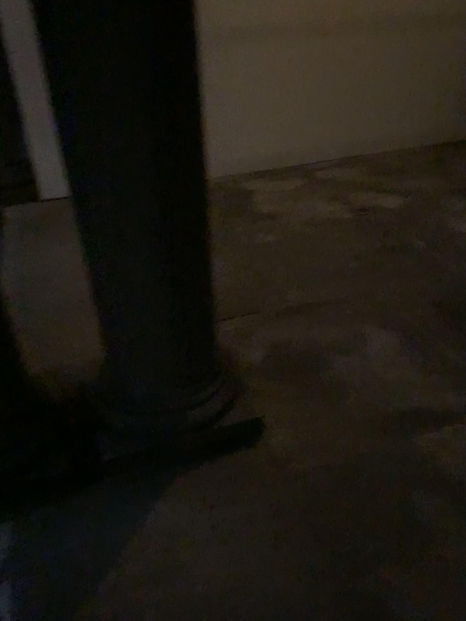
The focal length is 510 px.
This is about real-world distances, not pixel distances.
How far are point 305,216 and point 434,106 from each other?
1996mm

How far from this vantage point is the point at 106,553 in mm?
1554

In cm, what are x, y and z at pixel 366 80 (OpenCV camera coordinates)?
(117, -195, 448)

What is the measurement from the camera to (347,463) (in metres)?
1.80

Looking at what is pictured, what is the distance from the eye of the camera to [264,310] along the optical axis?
2648 mm

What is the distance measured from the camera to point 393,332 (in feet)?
7.96

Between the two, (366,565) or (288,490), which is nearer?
(366,565)

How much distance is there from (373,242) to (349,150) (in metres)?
1.81

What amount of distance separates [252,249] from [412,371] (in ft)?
4.57

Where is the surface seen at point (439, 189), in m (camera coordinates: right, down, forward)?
(1.60, -0.88, 3.96)

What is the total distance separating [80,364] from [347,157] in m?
3.43

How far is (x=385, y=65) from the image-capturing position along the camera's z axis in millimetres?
4457

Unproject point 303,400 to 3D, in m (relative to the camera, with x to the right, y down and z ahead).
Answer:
(0.29, 0.39, 2.08)

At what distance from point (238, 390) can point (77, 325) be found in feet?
3.14

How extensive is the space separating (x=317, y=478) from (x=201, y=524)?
1.39 feet

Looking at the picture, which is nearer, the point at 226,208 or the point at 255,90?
the point at 226,208

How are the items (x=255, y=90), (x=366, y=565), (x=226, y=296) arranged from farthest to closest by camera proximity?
(x=255, y=90) → (x=226, y=296) → (x=366, y=565)

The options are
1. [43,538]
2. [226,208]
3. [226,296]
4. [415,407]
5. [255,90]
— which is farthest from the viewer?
[255,90]

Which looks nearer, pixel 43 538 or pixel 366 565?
pixel 366 565

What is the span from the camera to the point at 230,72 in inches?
159

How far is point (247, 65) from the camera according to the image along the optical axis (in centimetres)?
408

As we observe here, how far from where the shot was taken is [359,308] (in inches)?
104

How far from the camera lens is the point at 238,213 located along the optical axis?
3.79 meters
